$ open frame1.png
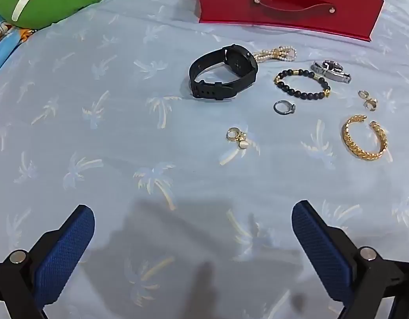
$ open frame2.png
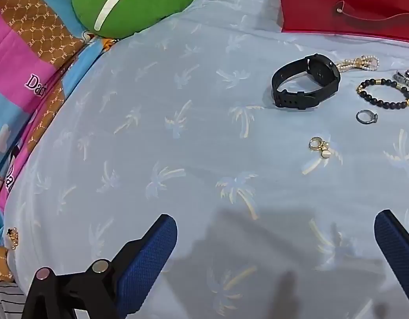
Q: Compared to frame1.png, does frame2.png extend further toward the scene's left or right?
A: left
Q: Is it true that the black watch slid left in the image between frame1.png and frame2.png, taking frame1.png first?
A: no
